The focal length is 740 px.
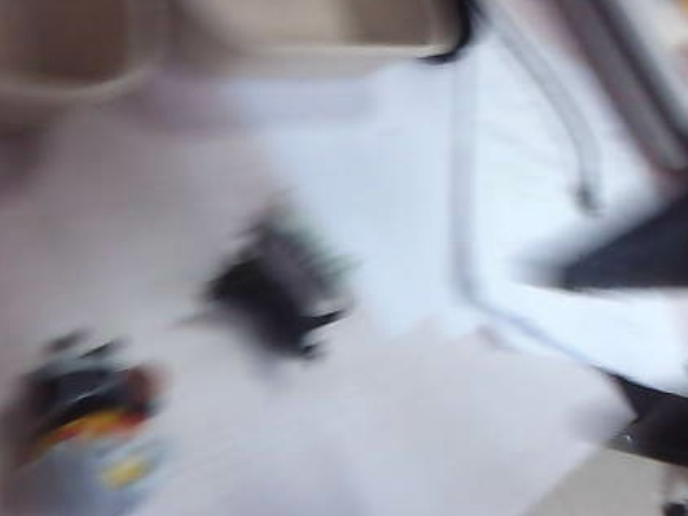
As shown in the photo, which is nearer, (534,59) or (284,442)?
(284,442)

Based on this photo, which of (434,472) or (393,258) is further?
(393,258)

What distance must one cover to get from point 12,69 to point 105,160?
0.048 m

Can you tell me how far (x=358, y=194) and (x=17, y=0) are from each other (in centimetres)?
17.8

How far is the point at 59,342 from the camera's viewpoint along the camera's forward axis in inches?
10.49

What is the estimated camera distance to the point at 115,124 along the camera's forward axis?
1.064ft

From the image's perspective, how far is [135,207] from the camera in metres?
0.311

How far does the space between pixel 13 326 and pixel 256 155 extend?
0.483 ft

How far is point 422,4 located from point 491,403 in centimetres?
23.5

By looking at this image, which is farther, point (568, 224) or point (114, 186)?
point (568, 224)

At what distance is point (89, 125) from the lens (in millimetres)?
315

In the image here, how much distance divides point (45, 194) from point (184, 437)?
10.6 centimetres

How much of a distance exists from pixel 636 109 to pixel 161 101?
0.467 meters

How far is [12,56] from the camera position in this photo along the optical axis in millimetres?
306

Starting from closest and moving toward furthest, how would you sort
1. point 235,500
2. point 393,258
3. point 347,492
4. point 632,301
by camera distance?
1. point 235,500
2. point 347,492
3. point 393,258
4. point 632,301

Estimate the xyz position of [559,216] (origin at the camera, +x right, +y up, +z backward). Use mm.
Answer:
(151, 29, -518)

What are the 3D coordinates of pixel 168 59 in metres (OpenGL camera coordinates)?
(-0.081, 0.092, -0.355)

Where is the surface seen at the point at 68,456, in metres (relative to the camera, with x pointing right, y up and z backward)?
(-0.080, -0.057, -0.218)

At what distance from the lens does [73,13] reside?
12.03 inches

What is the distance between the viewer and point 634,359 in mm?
484

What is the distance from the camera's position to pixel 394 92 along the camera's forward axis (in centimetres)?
46.4

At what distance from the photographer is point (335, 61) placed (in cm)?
38.1

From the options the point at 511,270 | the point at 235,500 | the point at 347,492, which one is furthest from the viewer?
the point at 511,270
